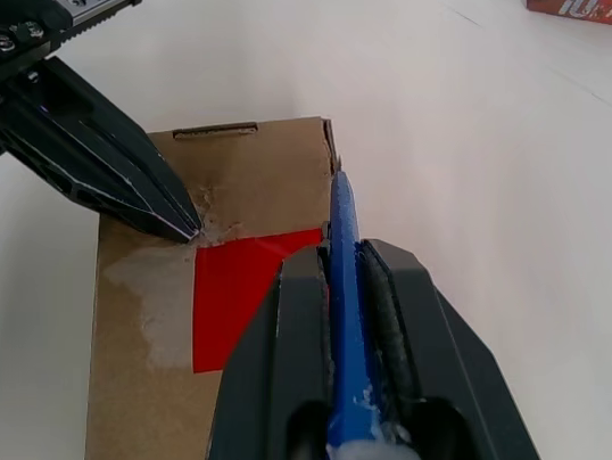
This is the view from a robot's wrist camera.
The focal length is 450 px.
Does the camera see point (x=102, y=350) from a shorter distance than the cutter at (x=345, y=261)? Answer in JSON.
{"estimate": false}

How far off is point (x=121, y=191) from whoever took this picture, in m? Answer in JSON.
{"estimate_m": 0.151}

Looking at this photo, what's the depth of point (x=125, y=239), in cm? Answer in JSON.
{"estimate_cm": 17.2}

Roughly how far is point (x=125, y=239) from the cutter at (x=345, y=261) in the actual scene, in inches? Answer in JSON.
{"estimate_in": 4.6}

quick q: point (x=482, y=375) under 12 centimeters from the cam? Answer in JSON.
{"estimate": true}

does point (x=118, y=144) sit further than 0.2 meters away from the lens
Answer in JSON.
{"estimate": false}

